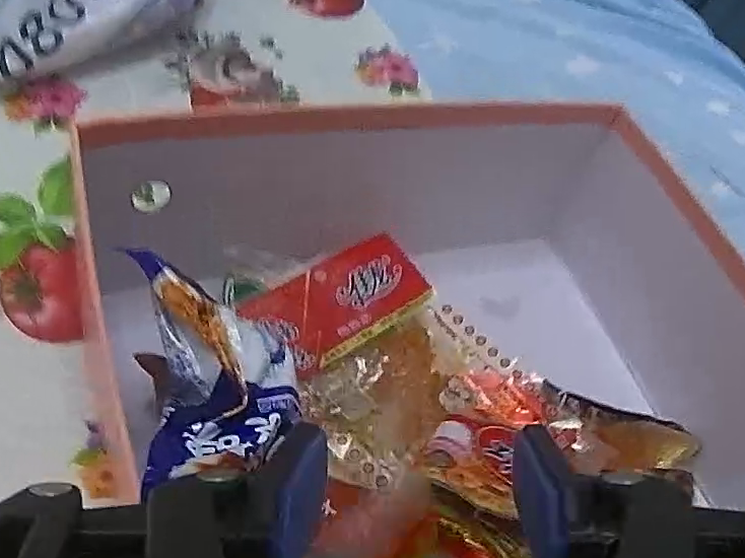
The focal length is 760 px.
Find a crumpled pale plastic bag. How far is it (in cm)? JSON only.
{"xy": [39, 5], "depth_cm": 41.4}
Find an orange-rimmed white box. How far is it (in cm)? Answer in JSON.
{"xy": [343, 117], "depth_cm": 35.3}
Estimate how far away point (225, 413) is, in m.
0.250
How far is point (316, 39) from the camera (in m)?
0.574
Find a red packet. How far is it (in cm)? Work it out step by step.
Pixel: (348, 294)
Edge pixels: (312, 264), (362, 344)
Span in the image = √((362 − 312)² + (344 − 264)²) = 94 px
Real span ≈ 4.9 cm
Distance from the camera = focal length × real span / span in the image = 760 × 4.9 / 94 = 39.6 cm
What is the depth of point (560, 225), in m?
0.491
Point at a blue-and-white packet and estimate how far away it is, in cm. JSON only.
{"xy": [211, 431], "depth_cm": 24.1}
